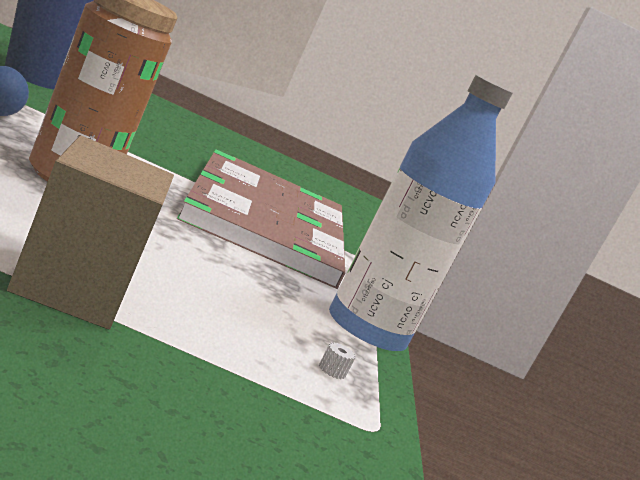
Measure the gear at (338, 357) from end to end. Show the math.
Actual size ~ 2.2 cm
Endpoints: (330, 375), (344, 346)
Apparent size = sqrt((344 - 330)**2 + (375 - 346)**2) = 32 px
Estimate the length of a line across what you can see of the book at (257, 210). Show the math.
Actual size ~ 14.5 cm
Endpoints: (195, 183), (343, 248)
Apparent size = sqrt((343 - 195)**2 + (248 - 183)**2) = 162 px
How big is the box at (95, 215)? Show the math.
Actual size ~ 10.0 cm
Endpoints: (58, 310), (121, 152)
Apparent size = sqrt((121 - 58)**2 + (310 - 152)**2) = 170 px
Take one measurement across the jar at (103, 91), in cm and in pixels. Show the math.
Actual size ~ 6.7 cm
Endpoints: (59, 75), (145, 107)
Apparent size = sqrt((145 - 59)**2 + (107 - 75)**2) = 92 px
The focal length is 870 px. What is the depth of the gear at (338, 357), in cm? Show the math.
Depth = focal length * actual size / apparent size = 870 * 2.2 / 32 = 59.8 cm
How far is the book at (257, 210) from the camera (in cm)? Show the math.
Depth = focal length * actual size / apparent size = 870 * 14.5 / 162 = 77.9 cm
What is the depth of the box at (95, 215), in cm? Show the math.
Depth = focal length * actual size / apparent size = 870 * 10.0 / 170 = 51.2 cm
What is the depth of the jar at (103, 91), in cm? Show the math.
Depth = focal length * actual size / apparent size = 870 * 6.7 / 92 = 63.4 cm
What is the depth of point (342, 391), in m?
0.560
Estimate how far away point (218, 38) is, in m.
5.629
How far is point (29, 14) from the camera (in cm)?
87.4
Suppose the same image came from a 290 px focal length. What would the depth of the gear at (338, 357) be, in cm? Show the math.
Depth = focal length * actual size / apparent size = 290 * 2.2 / 32 = 19.9 cm
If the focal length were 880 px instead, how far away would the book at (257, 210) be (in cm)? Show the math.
Depth = focal length * actual size / apparent size = 880 * 14.5 / 162 = 78.8 cm
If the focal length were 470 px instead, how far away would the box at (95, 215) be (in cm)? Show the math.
Depth = focal length * actual size / apparent size = 470 * 10.0 / 170 = 27.6 cm
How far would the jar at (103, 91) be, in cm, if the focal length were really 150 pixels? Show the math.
Depth = focal length * actual size / apparent size = 150 * 6.7 / 92 = 10.9 cm
